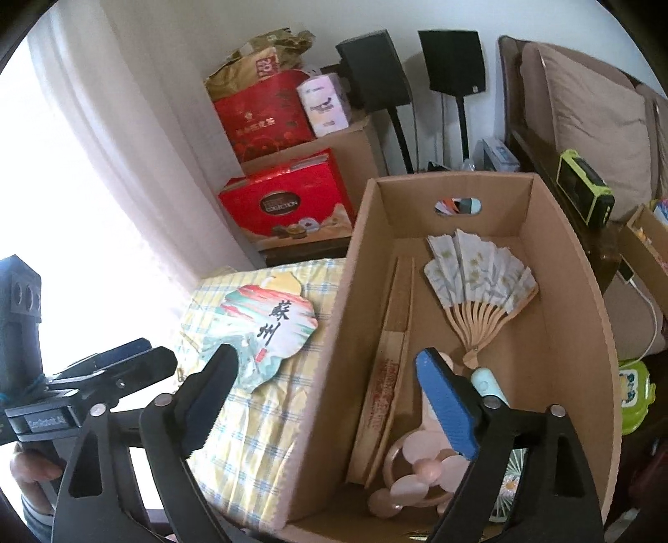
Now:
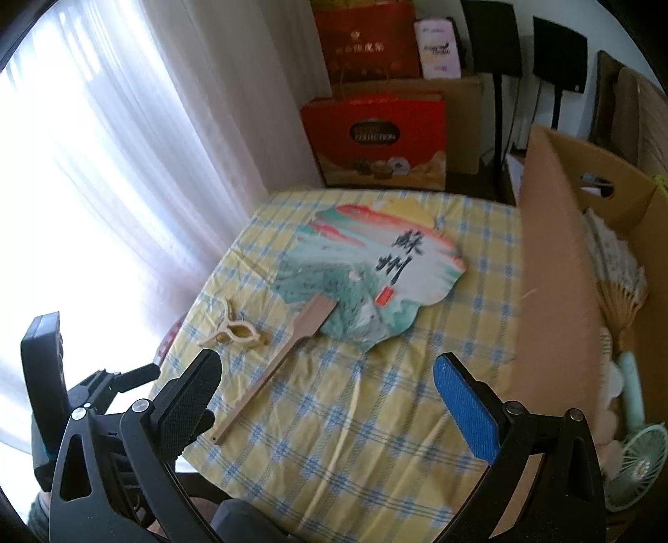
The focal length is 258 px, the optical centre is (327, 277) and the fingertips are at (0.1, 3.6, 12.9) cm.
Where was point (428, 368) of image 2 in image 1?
[290, 400]
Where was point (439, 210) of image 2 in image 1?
[307, 277]
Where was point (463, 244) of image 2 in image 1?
[322, 303]
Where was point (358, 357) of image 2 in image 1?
[247, 397]
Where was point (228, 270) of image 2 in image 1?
[176, 347]
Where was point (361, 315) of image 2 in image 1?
[247, 369]
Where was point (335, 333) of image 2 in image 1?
[234, 383]
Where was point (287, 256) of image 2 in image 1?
[208, 333]
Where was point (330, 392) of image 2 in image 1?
[234, 420]
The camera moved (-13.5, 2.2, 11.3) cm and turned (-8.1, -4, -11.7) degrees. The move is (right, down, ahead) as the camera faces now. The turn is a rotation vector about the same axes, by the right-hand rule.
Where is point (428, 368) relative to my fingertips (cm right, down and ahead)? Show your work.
Same point in image 1: (290, 400)
Lens distortion: too large to triangulate
Depth ≈ 19.2 cm
Right of the camera ≈ 8.4 cm
Down from the camera ≈ 7.5 cm
Offset = (right, down, depth) - fingertips = (8.4, 7.5, 19.2) - (0.1, 3.6, 12.9) = (8.3, 3.9, 6.3) cm
Between the fingers? no
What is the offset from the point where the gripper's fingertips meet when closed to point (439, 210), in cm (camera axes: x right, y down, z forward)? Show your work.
Same point in image 1: (307, 277)
Lens distortion: too large to triangulate
Depth ≈ 28.8 cm
Right of the camera ≈ 13.7 cm
Down from the camera ≈ -8.3 cm
Offset = (right, down, depth) - fingertips = (13.7, -8.3, 28.8) - (0.1, 3.6, 12.9) = (13.6, -11.9, 15.9) cm
Between the fingers? no
